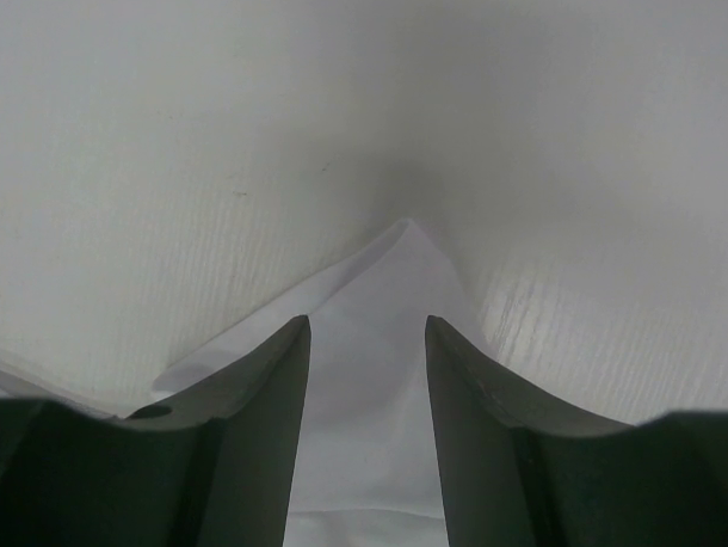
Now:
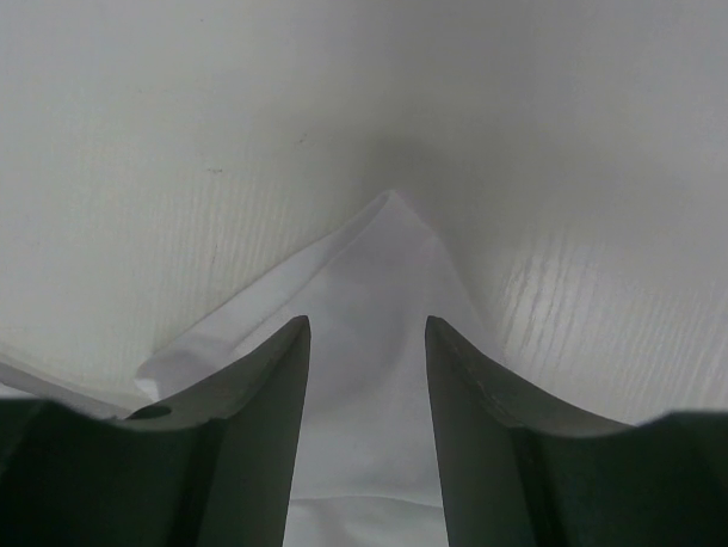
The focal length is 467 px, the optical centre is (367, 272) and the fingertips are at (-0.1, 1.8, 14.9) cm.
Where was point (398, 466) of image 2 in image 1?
[405, 479]
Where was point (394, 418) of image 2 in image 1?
[402, 433]
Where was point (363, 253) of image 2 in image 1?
[379, 276]
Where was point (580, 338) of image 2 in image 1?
[576, 359]
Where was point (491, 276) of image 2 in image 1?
[497, 299]
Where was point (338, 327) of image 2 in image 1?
[352, 347]
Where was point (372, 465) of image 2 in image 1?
[380, 478]
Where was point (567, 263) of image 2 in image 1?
[566, 289]
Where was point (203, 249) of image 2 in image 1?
[223, 267]
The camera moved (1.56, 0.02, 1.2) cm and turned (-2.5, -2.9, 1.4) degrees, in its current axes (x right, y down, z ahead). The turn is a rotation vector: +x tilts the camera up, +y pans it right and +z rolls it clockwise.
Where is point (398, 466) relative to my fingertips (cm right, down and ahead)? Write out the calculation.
Same point in image 1: (405, 479)
Lens distortion: small
Without the rotation = (405, 479) rotated by (2.5, 2.9, -1.4) degrees = (433, 455)
Parallax in x = 433 - 398 = 35 px
Pixels from centre = 433 - 367 = 66 px
Depth = (focal length * move right - pixels from centre * move ahead) / parallax = (467 * 1.56 - 66 * 1.2) / 35 = (728.52 - 79.2) / 35 = 649.32 / 35 = 18.6 cm
Right of the camera = (x - centre x) * depth / focal length = (398 - 367) * 18.6 / 467 = 1.2 cm
Down from the camera = (y - centre y) * depth / focal length = (466 - 272) * 18.6 / 467 = 7.7 cm
Offset = (right, down, depth) - fingertips = (1.2, 7.7, 18.6) - (-0.1, 1.8, 14.9) = (1.3, 5.9, 3.7) cm
Between the fingers? no
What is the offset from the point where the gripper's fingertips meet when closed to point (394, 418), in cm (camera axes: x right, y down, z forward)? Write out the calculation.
Same point in image 1: (402, 433)
Lens distortion: small
Without the rotation = (402, 433) rotated by (2.5, 2.9, -1.4) degrees = (429, 410)
Parallax in x = 429 - 394 = 35 px
Pixels from centre = 429 - 367 = 62 px
Depth = (focal length * move right - pixels from centre * move ahead) / parallax = (467 * 1.56 - 62 * 1.2) / 35 = (728.52 - 74.4) / 35 = 654.12 / 35 = 18.7 cm
Right of the camera = (x - centre x) * depth / focal length = (394 - 367) * 18.7 / 467 = 1.1 cm
Down from the camera = (y - centre y) * depth / focal length = (418 - 272) * 18.7 / 467 = 5.8 cm
Offset = (right, down, depth) - fingertips = (1.1, 5.8, 18.7) - (-0.1, 1.8, 14.9) = (1.2, 4.0, 3.8) cm
Between the fingers? no
